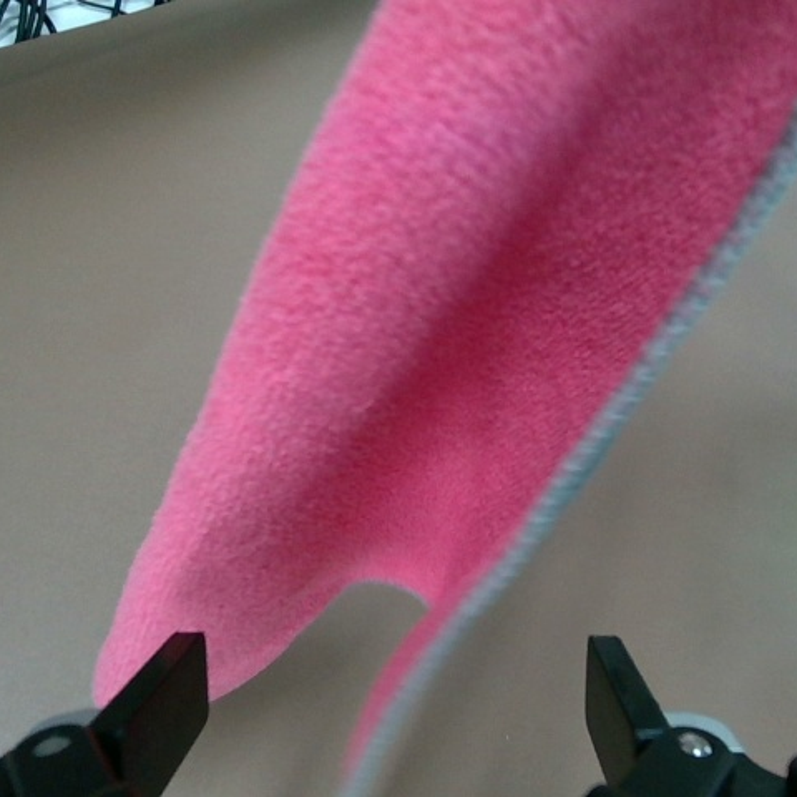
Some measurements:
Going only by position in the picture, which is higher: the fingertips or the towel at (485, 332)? the towel at (485, 332)
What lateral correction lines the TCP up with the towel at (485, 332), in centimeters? right 2.2
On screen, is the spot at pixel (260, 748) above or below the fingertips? below
